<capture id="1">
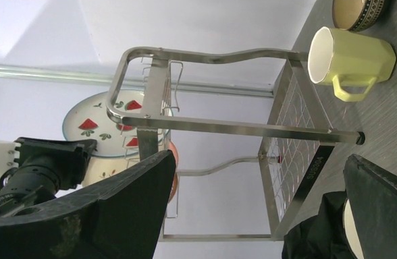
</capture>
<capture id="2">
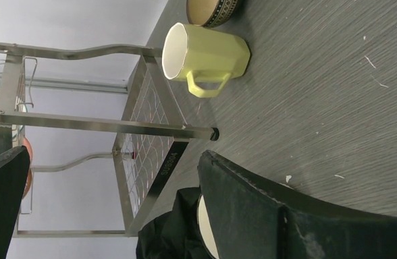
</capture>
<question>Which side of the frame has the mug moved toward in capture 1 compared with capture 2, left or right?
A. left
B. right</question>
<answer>B</answer>
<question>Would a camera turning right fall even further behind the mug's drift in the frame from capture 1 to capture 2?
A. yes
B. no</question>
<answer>A</answer>
